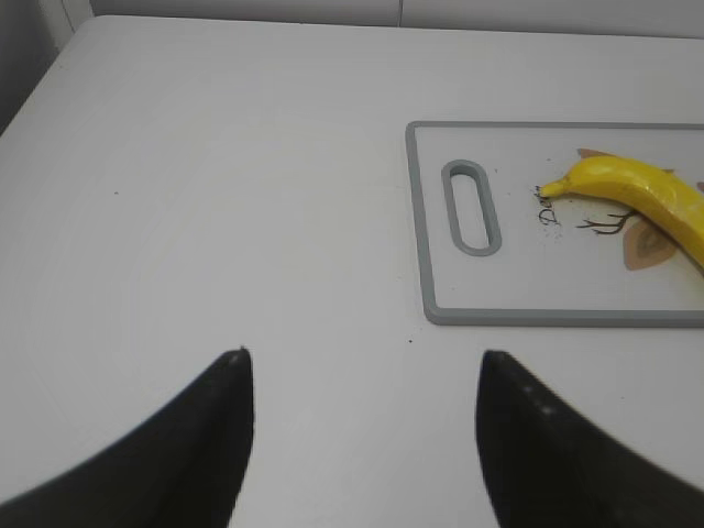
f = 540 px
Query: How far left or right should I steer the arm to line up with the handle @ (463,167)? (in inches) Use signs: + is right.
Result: 3.7
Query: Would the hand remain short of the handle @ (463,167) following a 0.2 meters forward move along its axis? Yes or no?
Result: yes
